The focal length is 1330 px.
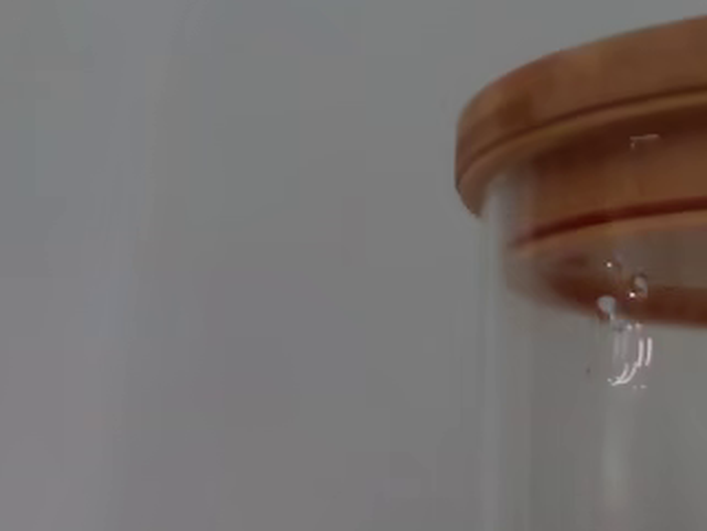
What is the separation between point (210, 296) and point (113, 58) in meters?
0.080

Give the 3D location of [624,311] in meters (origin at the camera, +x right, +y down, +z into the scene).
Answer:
(0.054, 0.009, 0.277)

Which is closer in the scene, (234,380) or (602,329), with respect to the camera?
(602,329)

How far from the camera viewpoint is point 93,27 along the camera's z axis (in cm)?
40.8

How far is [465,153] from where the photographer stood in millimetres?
283

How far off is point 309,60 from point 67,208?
0.287ft

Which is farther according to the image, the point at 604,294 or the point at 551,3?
the point at 551,3

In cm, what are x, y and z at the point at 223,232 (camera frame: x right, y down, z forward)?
(-3.9, -1.0, 40.3)

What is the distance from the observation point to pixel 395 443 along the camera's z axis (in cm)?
39.8

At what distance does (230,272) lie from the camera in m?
0.402

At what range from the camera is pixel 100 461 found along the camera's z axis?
39.7cm

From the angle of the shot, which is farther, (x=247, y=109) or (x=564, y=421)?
(x=247, y=109)

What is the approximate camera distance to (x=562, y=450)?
11.16 inches

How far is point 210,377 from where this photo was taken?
1.312 feet

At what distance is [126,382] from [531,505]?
156 mm

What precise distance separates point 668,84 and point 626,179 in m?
0.021

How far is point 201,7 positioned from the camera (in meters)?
0.409

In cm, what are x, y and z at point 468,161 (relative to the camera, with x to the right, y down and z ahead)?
(2.4, -2.2, 28.3)

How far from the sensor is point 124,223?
0.403 meters

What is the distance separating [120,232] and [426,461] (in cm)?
11.4

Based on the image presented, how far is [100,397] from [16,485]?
35 mm
